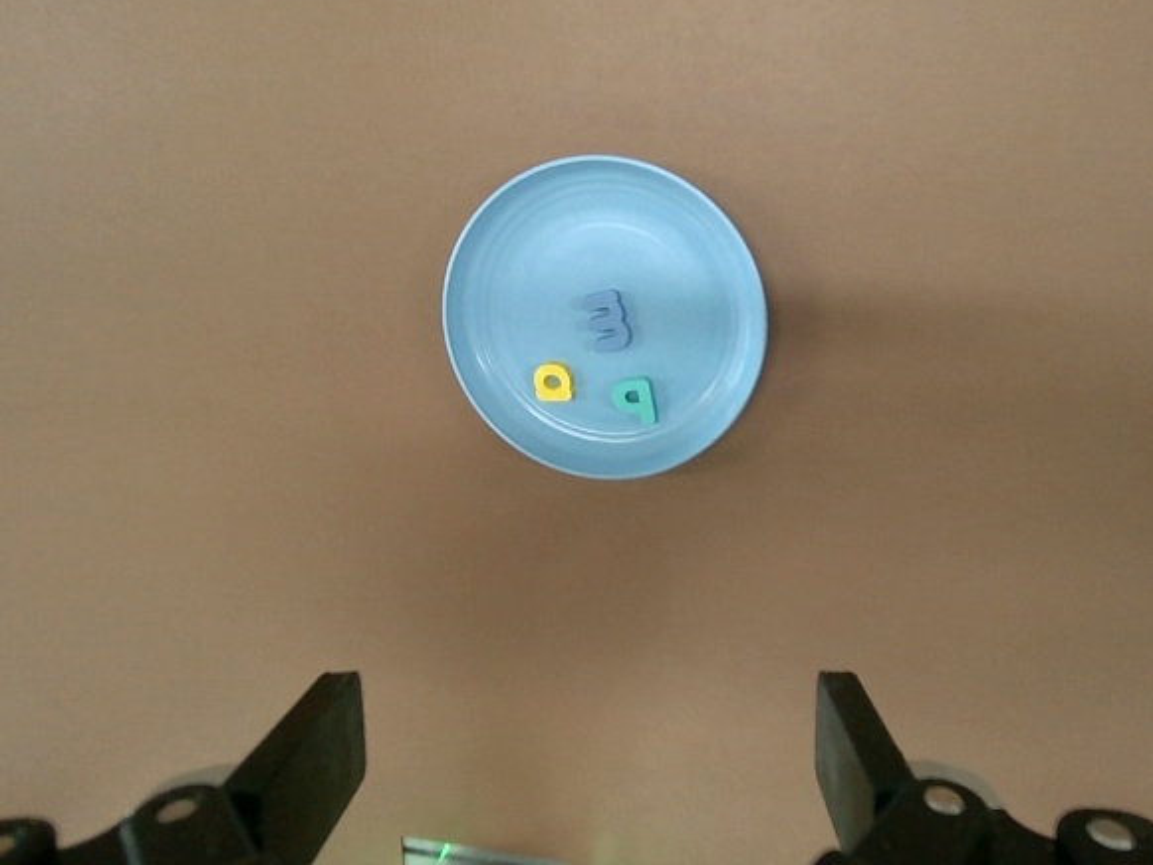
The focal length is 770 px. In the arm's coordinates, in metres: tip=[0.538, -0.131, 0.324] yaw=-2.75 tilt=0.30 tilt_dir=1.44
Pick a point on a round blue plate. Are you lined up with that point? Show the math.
Round blue plate: at (499, 233)
Where the gripper would land: (703, 316)
Error right in the picture ≈ -0.123 m
Error up in the picture ≈ 0.052 m
Picture right, in the arm's axes = (cos(yaw), sin(yaw)) = (cos(-2.75), sin(-2.75)) = (-0.924, -0.382)
Picture up, in the arm's axes = (-sin(yaw), cos(yaw)) = (0.382, -0.924)
Move = error right · picture right + error up · picture up = -0.123 · (-0.924, -0.382) + 0.052 · (0.382, -0.924) = (0.134, -0.001) m
Target = tip + move = (0.538, -0.131) + (0.134, -0.001) = (0.672, -0.132) m
Length of the move = √(0.134² + (-0.001)²) = 0.134 m
Lined up (within 0.02 m)? 0.134 ≥ 0.02, so no
